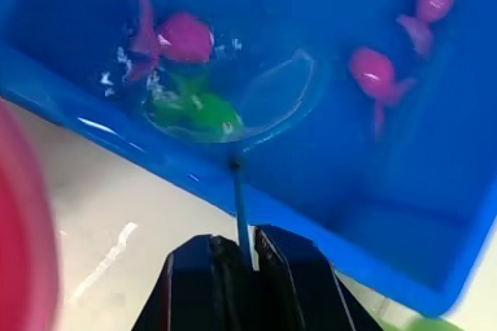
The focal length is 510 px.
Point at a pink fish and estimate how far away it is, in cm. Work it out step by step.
Position in the image: (181, 34)
Edge pixels: (134, 36), (211, 48)
Size in the image = √((211 - 134)² + (48 - 36)²) = 78 px
Real size ≈ 3.0 cm
Depth = focal length × real size / size in the image = 510 × 3.0 / 78 = 19.6 cm
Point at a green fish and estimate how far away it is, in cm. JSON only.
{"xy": [197, 112], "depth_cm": 20.4}
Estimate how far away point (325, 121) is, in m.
0.229
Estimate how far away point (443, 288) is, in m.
0.200
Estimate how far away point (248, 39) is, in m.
0.206
